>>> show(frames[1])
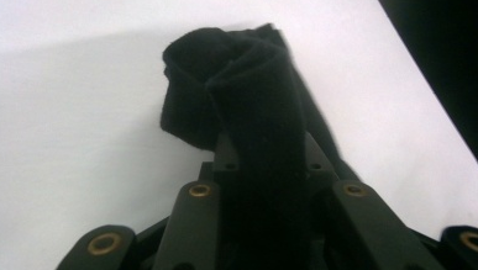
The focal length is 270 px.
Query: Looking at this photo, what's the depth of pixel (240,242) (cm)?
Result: 8.0cm
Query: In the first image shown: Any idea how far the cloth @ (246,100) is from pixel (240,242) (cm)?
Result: 4.2cm
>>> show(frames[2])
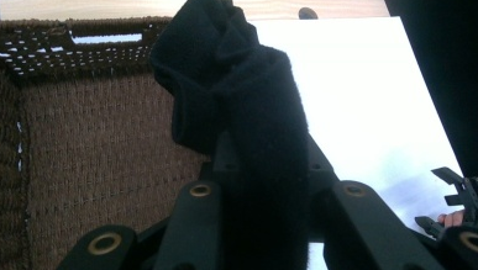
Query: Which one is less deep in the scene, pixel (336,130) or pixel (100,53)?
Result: pixel (100,53)
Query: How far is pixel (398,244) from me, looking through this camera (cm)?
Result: 5.4cm
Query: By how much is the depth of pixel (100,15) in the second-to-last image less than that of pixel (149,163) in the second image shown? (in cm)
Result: 20.8cm
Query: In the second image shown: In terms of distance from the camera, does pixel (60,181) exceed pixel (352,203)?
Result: yes
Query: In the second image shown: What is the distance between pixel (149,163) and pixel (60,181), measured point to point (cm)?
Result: 11.6cm
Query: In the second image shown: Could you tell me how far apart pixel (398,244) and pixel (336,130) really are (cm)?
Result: 49.3cm
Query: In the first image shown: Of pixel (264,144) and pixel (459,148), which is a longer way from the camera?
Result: pixel (459,148)
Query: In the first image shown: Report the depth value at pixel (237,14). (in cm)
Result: 24.3cm
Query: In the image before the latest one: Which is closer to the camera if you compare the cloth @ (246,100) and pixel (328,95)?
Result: the cloth @ (246,100)
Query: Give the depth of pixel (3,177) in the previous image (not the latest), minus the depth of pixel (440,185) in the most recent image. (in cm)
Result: -43.9cm
